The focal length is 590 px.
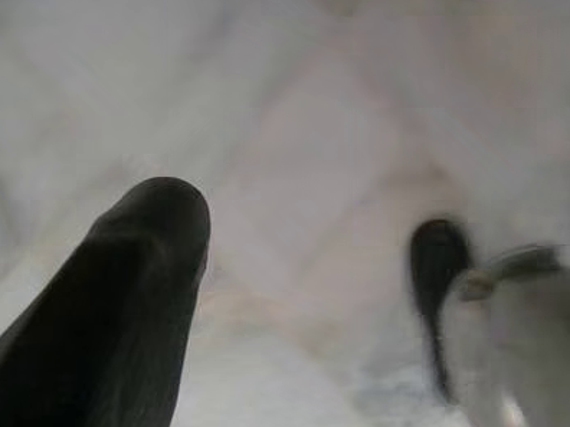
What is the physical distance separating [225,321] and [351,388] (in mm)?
148

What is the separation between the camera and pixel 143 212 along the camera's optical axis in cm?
8.8

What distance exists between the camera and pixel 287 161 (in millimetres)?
606

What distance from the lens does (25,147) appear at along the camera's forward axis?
2.147 ft

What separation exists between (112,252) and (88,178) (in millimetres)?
597

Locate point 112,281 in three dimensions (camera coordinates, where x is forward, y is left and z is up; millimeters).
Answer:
(73, 20, -8)

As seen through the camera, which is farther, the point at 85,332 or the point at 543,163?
the point at 543,163

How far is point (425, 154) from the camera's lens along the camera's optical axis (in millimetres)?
578

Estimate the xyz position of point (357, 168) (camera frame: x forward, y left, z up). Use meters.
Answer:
(0.592, -0.074, 0.045)

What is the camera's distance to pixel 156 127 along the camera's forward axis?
0.628 meters

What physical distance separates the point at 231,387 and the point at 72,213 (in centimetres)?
24.7

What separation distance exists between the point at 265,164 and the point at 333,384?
0.237 meters

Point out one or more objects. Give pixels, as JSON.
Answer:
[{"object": "marble floor", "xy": [326, 92]}]

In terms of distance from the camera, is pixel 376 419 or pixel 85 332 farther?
pixel 376 419

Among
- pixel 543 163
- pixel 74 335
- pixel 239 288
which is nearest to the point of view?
pixel 74 335

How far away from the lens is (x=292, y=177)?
1.988ft

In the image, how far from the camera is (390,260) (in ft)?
1.944

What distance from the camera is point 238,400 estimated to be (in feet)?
2.093
